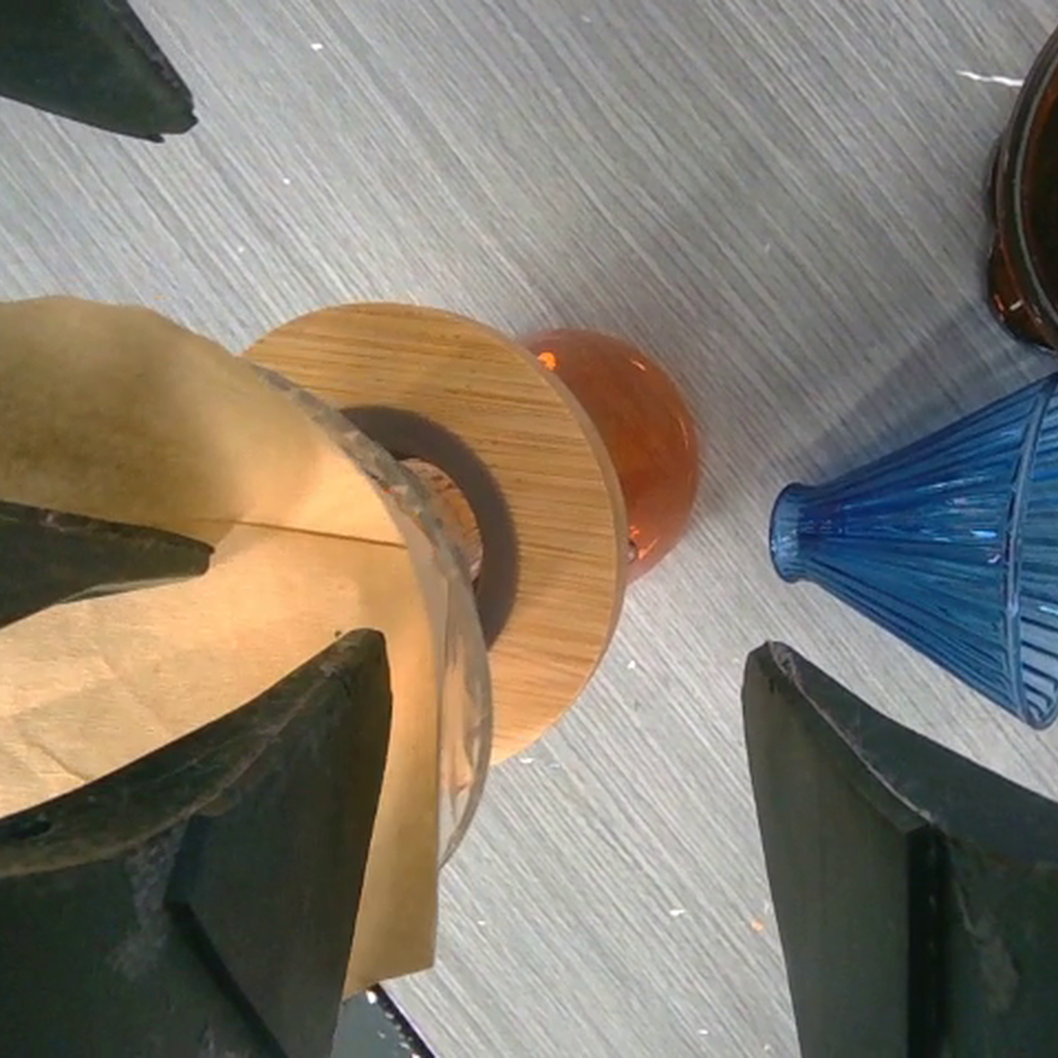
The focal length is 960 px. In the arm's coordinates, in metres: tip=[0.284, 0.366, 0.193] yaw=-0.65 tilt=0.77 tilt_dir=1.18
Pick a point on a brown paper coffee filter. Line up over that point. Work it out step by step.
Brown paper coffee filter: at (60, 402)
Spot straight below the gripper: (613, 609)
Offset right in the image ≈ -0.063 m
Offset up in the image ≈ 0.040 m
Image right, in the arm's axes = (cos(yaw), sin(yaw)) = (cos(-0.65), sin(-0.65)) = (0.796, -0.605)
Image up, in the arm's axes = (-sin(yaw), cos(yaw)) = (0.605, 0.796)
Move = offset right × image right + offset up × image up = -0.063 × (0.796, -0.605) + 0.040 × (0.605, 0.796) = (-0.026, 0.070) m
Target = tip + move = (0.284, 0.366) + (-0.026, 0.070) = (0.258, 0.436) m
Length of the move = √((-0.026)² + 0.070²) = 0.075 m
Already lined up (within 0.02 m)? 0.075 ≥ 0.02, so no
